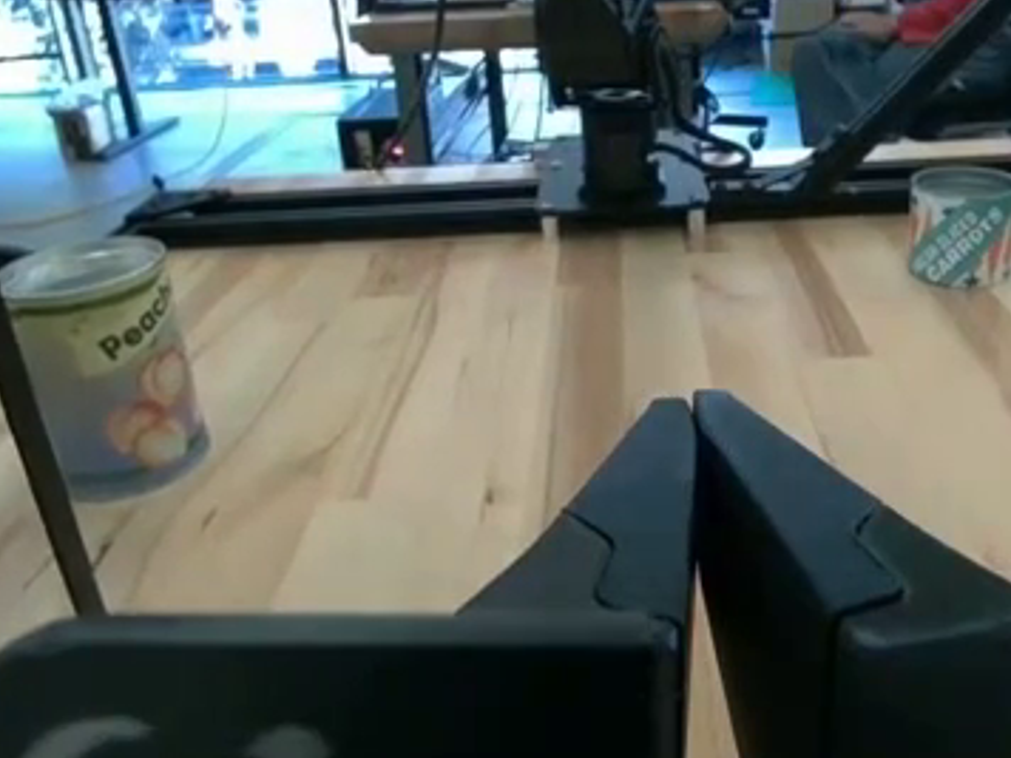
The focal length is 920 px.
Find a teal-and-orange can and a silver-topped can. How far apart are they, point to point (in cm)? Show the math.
Teal-and-orange can: pixel (966, 197), depth ~ 56.4 cm
Silver-topped can: pixel (89, 293), depth ~ 36.9 cm
Gap in the image plane ~ 43.5 cm
Depth gap = 56.4 - 36.9 = 19.5 cm
Straight-line distance = sqrt(gap in the image plane**2 + depth gap**2) = sqrt(43.5**2 + 19.5**2) = 47.7 cm
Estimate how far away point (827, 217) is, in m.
0.685
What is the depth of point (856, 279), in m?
0.583
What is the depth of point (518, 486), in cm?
39.8
